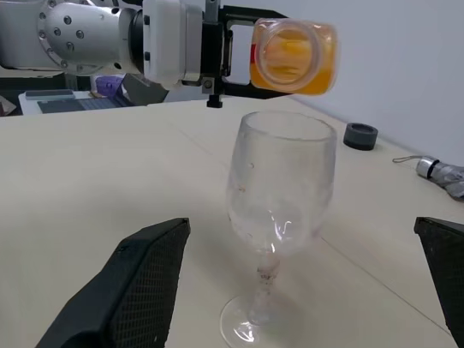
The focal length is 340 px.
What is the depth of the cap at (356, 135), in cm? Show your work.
Real size ~ 6.3 cm
Endpoints: (345, 133), (375, 140)
Size in pixels = sqrt((375 - 345)**2 + (140 - 133)**2) = 31 px
Distance from the camera = focal length * real size / size in pixels = 340 * 6.3 / 31 = 69.1 cm
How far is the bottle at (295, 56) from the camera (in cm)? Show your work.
Real size ~ 5.6 cm
Endpoints: (251, 52), (336, 60)
Size in pixels = sqrt((336 - 251)**2 + (60 - 52)**2) = 85 px
Distance from the camera = focal length * real size / size in pixels = 340 * 5.6 / 85 = 22.4 cm
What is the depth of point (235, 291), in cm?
31.5
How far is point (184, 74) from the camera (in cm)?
24.3
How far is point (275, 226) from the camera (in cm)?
21.6
